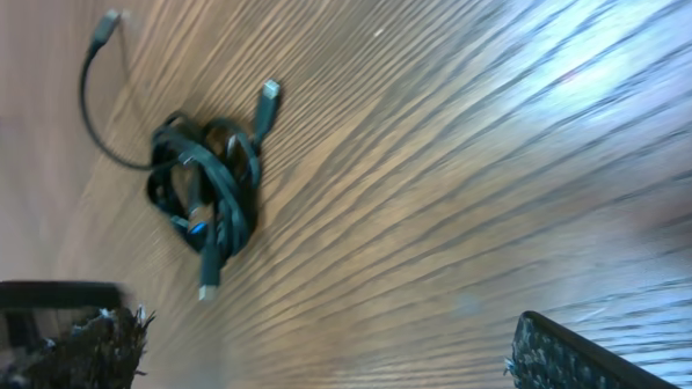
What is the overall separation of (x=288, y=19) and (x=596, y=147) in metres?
0.145

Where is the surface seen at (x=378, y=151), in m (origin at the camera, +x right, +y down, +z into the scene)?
(0.014, -0.019, 0.169)

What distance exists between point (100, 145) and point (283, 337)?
319 millimetres

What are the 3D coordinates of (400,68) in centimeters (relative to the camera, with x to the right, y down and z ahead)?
(2.2, -5.1, 15.2)

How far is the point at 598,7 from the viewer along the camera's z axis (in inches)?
4.24

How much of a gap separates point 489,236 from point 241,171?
15.4 centimetres

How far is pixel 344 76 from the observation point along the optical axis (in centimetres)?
17.1

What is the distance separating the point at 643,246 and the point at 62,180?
702 mm

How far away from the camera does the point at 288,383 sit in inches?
10.55

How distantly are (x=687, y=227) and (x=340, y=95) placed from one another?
0.131 m

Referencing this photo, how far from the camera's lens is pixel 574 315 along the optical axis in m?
0.133

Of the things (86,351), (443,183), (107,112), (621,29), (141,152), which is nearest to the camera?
(86,351)

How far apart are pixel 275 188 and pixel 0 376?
0.168 m

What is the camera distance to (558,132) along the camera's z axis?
122 millimetres

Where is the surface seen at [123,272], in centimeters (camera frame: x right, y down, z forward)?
(-28.2, 9.9, 46.5)

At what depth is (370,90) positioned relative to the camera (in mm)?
164

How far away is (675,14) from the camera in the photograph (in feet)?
0.324

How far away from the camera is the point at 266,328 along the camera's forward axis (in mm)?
270

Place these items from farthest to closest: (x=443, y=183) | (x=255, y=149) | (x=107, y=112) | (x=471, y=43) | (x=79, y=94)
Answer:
(x=79, y=94)
(x=107, y=112)
(x=255, y=149)
(x=443, y=183)
(x=471, y=43)

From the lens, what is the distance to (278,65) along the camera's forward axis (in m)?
0.196

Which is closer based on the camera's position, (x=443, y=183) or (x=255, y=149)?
(x=443, y=183)

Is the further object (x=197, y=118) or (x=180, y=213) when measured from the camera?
(x=180, y=213)
